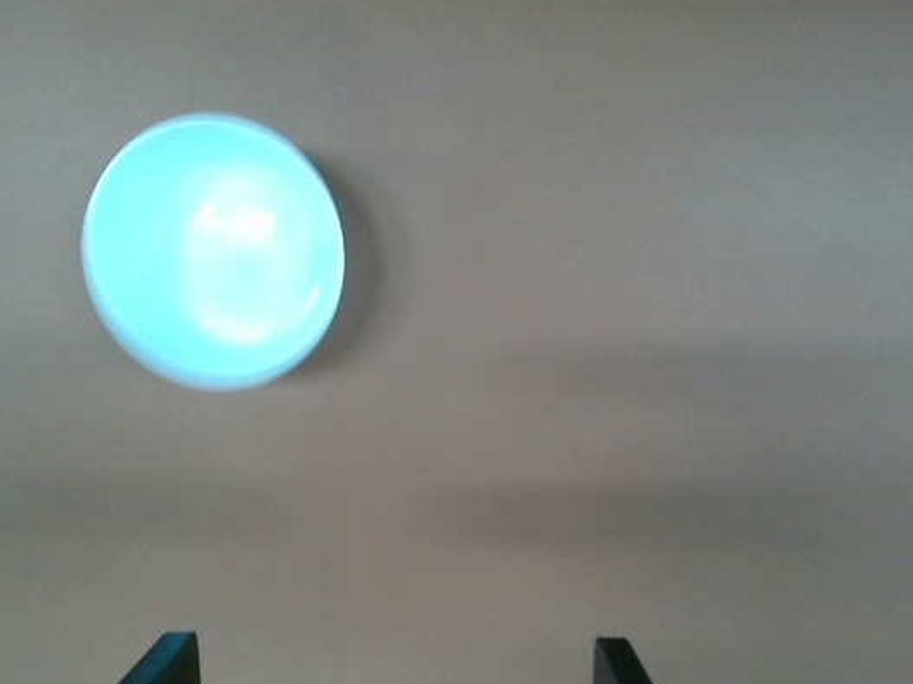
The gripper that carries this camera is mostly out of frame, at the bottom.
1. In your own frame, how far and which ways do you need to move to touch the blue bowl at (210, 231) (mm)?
left: 109; up: 129; forward: 195
